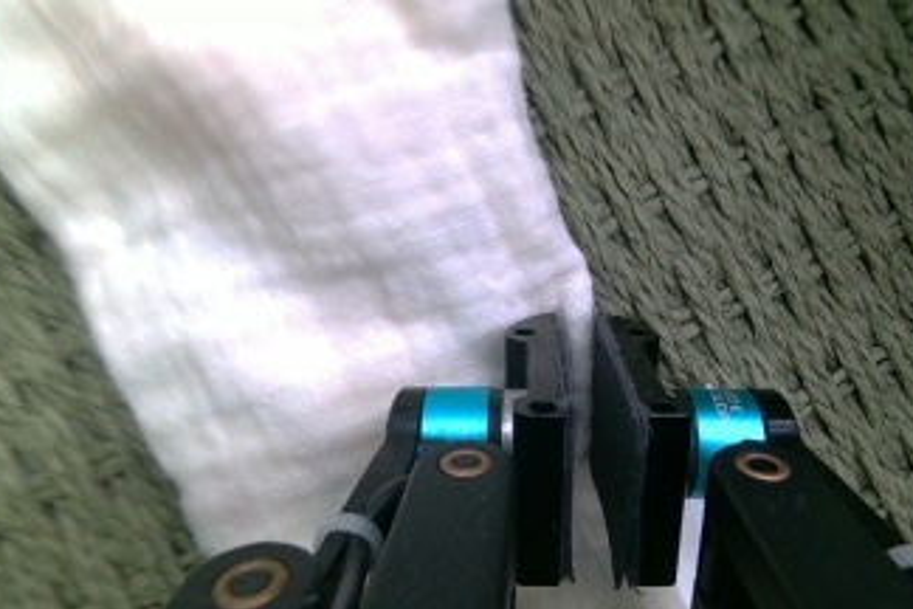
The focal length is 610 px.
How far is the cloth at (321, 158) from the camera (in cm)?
11.2
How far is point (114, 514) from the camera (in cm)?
11.1
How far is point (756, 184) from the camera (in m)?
0.13
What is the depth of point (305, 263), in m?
0.11
